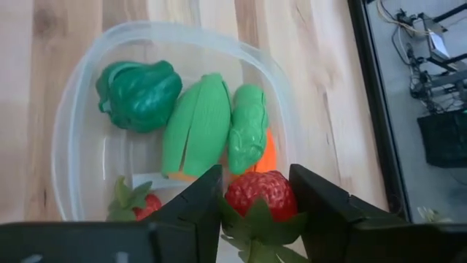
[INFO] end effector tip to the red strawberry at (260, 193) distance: 2.4cm
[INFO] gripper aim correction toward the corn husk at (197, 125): 3.6cm to the left, then 0.5cm up
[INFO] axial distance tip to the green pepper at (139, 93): 5.2cm
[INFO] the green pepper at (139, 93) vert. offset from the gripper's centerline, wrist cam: 2.7cm up
